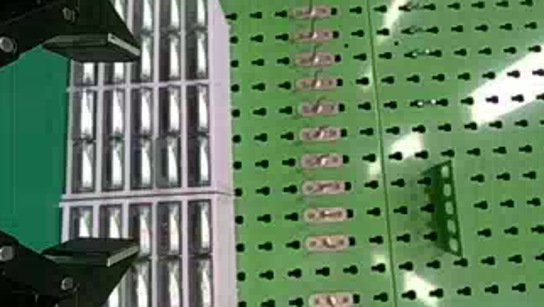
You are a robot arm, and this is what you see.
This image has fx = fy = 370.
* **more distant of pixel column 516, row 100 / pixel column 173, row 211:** Pixel column 516, row 100
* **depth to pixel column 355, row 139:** 676 millimetres
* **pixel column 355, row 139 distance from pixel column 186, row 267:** 369 millimetres
